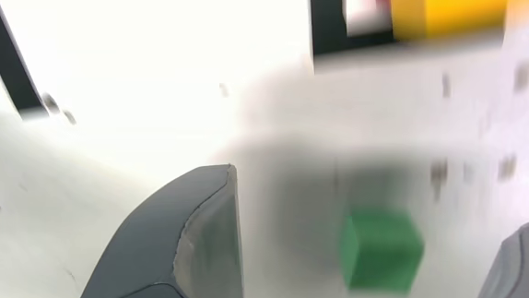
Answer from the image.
The breadth of the green cube is about 0.05 metres.
